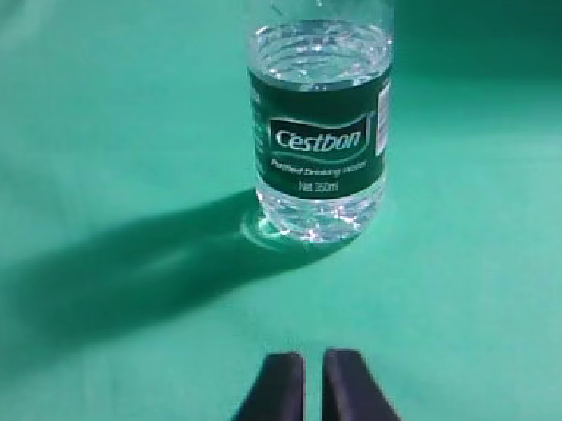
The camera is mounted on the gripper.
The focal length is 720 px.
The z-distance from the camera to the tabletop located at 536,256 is 29.8 cm.
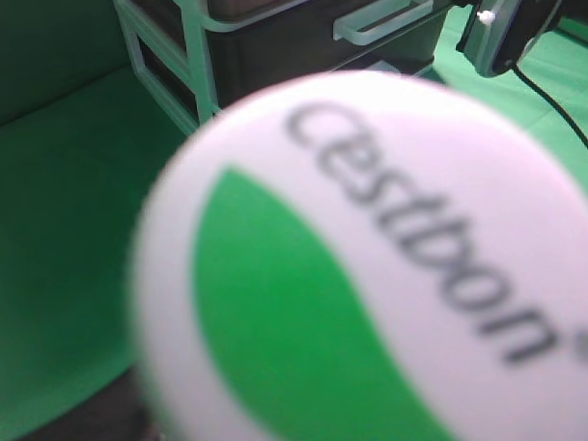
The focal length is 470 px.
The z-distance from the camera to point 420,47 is 52.9 cm.
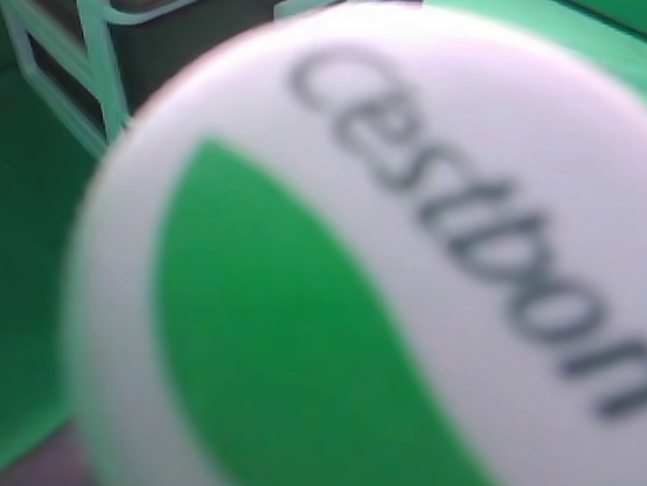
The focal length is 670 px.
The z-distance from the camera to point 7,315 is 45.0 cm.
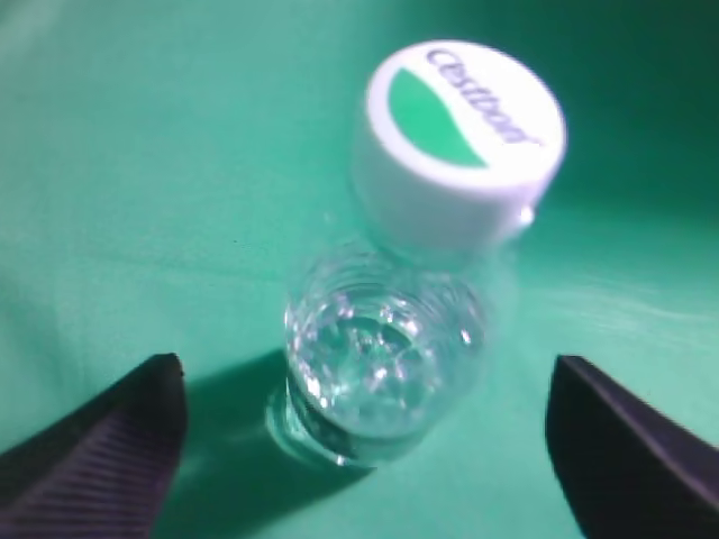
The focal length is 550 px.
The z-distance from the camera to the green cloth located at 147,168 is 27.6 cm.
